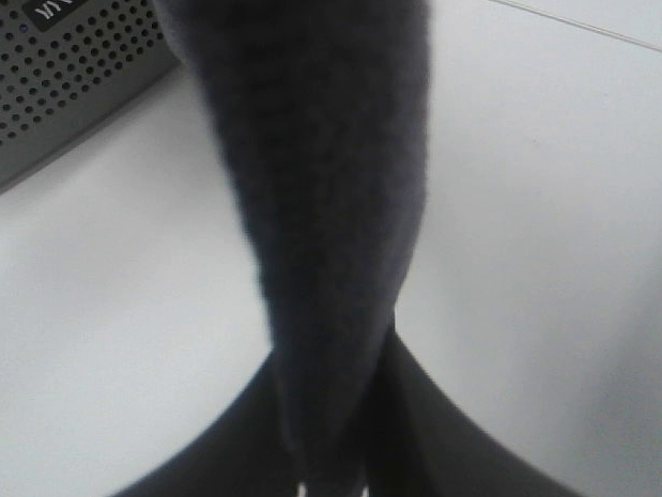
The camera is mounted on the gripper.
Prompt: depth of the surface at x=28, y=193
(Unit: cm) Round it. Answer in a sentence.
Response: The camera sees the surface at x=28, y=193 at a depth of 42 centimetres.

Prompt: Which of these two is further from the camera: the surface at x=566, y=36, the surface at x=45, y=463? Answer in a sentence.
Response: Comparing how far the surface at x=566, y=36 and the surface at x=45, y=463 are from the camera, the farther is the surface at x=566, y=36.

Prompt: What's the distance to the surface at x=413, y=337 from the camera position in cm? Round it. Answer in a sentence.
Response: The estimated depth of the surface at x=413, y=337 from the camera is 32 centimetres.

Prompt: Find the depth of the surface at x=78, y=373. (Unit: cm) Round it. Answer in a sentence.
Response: The surface at x=78, y=373 appears at a camera distance of 34 centimetres.

